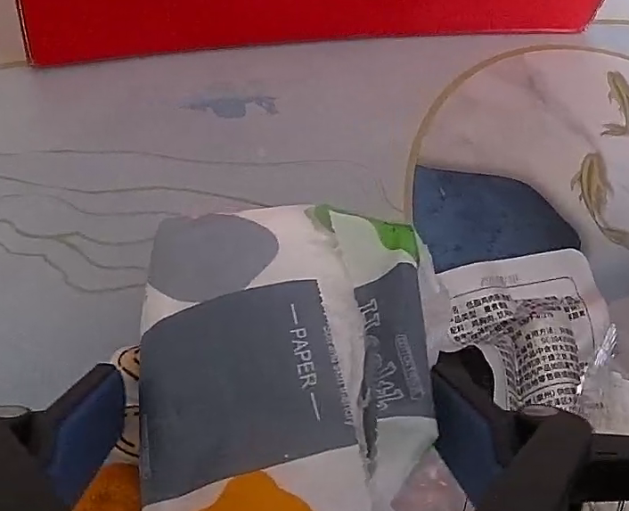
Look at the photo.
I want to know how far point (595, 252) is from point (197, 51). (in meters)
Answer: About 0.181 meters.
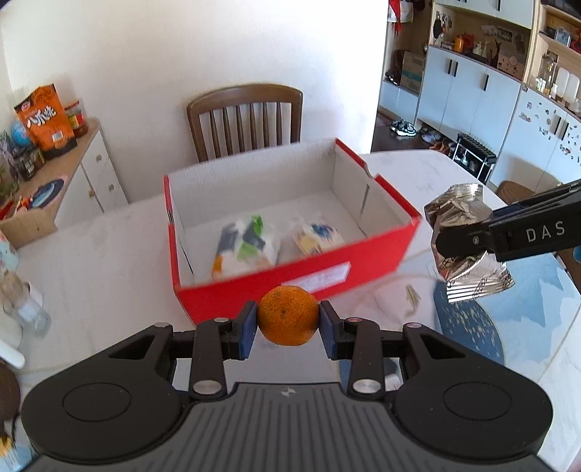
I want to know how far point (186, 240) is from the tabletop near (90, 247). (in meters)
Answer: About 0.205 meters.
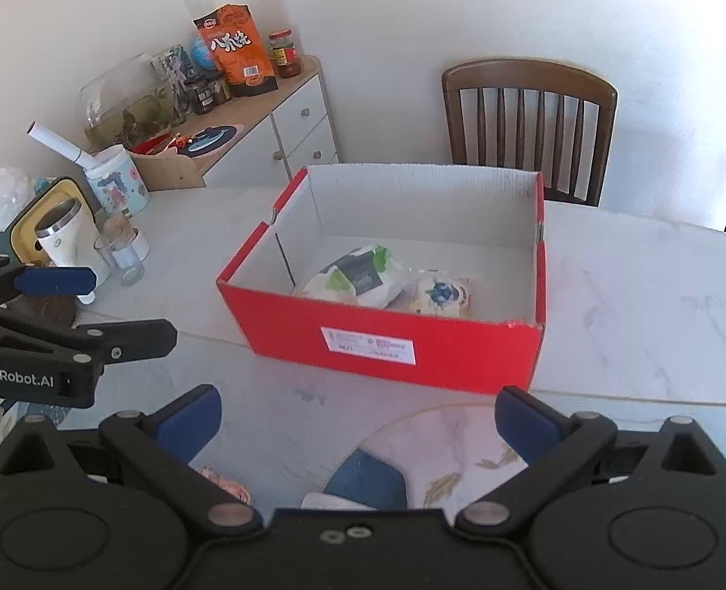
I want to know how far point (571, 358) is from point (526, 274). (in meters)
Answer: About 0.110 meters.
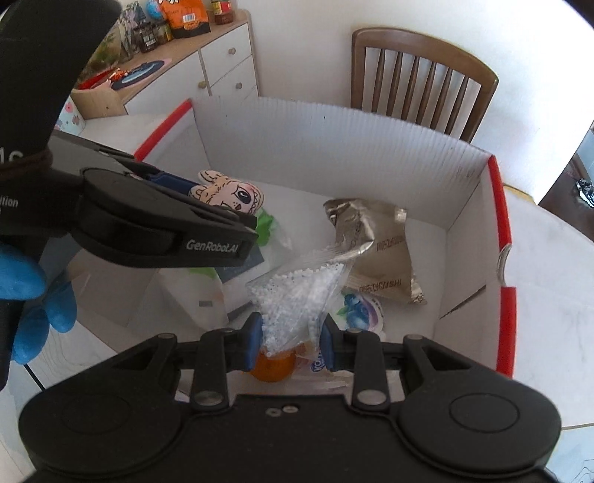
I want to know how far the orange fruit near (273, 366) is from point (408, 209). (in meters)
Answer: About 0.194 meters.
